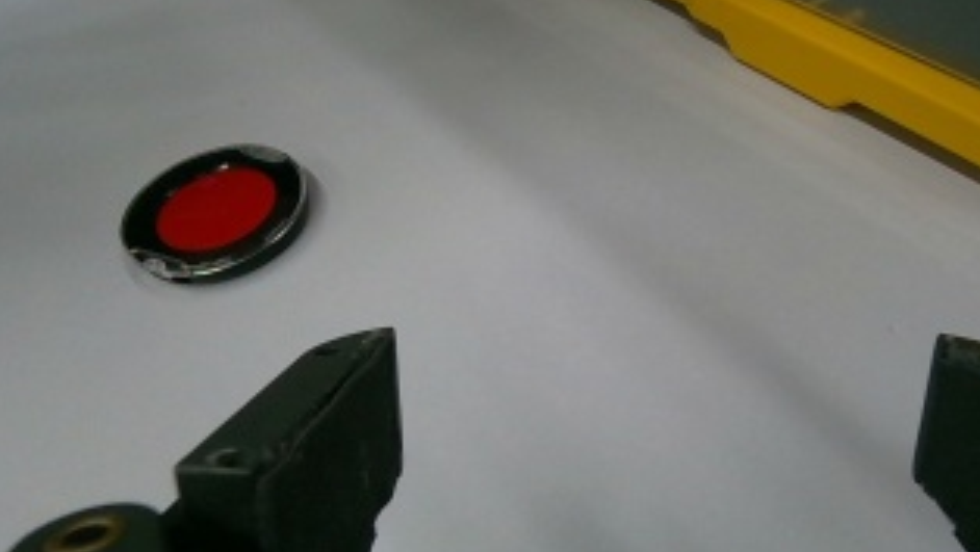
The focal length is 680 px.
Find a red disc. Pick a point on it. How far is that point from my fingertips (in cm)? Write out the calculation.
Where the fingertips would meet: at (645, 354), depth ≈ 11.2 cm
Red disc: at (210, 213), depth ≈ 23.3 cm
Forward = object depth - fingertip depth = 23.3 - 11.2 = 12.1 cm
Right of the fingertips ≈ -14.0 cm
Down from the fingertips ≈ -4.1 cm
Straight-line distance = √(forward² + right² + down²) = √(12.1² + (-14.0)² + (-4.1)²) = 19.0 cm
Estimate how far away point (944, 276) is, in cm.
20.6
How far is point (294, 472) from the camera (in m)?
0.067
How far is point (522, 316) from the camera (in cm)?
20.8
